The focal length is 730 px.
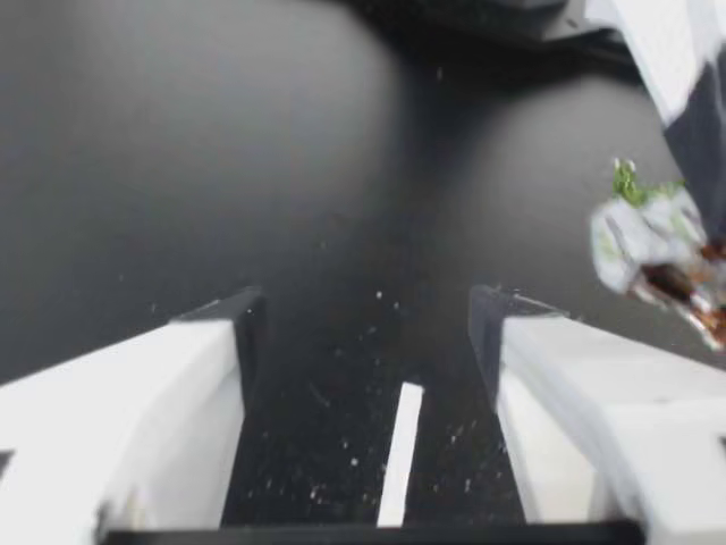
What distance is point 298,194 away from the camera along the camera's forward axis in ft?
1.246

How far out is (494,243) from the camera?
0.386 meters

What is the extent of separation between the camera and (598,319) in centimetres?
36.4

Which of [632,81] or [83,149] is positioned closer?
[83,149]

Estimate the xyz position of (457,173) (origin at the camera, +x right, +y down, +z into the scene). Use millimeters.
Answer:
(42, -55, 419)

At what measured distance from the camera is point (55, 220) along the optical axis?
1.100 feet

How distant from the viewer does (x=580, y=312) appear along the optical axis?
0.364 m

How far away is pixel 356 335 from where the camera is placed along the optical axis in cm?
32.7

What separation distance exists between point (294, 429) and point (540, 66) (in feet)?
1.131

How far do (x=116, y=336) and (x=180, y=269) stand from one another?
0.045m

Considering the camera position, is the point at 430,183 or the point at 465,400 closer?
the point at 465,400

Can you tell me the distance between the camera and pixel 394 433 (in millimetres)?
298

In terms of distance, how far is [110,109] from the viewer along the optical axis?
0.395 metres

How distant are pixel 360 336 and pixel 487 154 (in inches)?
6.48

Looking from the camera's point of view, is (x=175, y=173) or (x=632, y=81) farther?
(x=632, y=81)

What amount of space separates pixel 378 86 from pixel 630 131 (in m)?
0.173

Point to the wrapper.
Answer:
(652, 243)

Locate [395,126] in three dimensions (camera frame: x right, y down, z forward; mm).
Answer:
(6, -86, 437)
